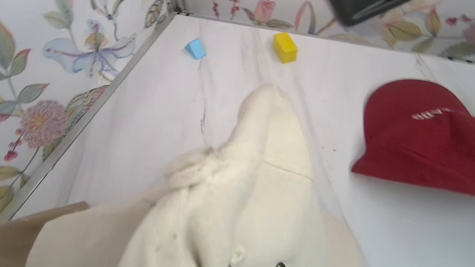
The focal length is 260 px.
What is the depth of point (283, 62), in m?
0.555
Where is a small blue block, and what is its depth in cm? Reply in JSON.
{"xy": [195, 47], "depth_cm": 59.1}
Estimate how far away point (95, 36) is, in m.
0.561
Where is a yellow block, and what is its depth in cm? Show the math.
Position in the image: (285, 47)
Edges: (277, 33), (292, 61)
Apparent size = √((292 − 277)² + (61 − 33)²) = 32 px
Actual size ≈ 6.8 cm
Distance = focal length × actual size ÷ apparent size = 260 × 6.8 ÷ 32 = 55.2 cm
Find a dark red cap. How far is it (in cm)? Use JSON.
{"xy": [429, 145], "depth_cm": 32.6}
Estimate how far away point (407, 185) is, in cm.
37.5
